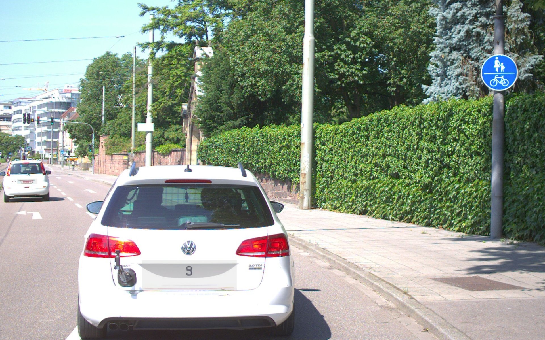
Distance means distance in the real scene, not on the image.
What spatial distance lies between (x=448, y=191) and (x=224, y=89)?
23747 millimetres

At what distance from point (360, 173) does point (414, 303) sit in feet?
49.7

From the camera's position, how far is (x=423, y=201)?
2008 centimetres

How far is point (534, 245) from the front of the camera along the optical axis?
14.8 meters

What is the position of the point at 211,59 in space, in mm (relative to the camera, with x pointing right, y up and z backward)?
(-2852, 5145, -46838)

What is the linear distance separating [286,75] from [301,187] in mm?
9328

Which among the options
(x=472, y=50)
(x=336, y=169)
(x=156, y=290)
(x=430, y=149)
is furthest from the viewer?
(x=336, y=169)

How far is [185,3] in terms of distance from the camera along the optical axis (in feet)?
162

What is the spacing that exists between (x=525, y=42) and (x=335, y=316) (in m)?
13.9

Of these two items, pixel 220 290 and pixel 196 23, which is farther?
pixel 196 23

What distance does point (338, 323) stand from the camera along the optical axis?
8.65 meters

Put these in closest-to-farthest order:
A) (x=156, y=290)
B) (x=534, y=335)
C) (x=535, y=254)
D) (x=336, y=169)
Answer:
(x=156, y=290)
(x=534, y=335)
(x=535, y=254)
(x=336, y=169)

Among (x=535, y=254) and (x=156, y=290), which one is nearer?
(x=156, y=290)

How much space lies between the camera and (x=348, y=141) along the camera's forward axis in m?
24.6

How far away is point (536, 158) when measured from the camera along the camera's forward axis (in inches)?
620

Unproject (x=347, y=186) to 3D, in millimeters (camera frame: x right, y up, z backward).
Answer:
(2000, -514, -25467)

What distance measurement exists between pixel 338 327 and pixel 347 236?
26.3 feet

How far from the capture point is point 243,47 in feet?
132

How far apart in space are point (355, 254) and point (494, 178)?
13.9ft

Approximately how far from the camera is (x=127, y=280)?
648cm

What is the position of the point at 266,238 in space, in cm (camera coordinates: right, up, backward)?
(-3, -53, -718)

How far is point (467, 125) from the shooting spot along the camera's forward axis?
57.9 feet
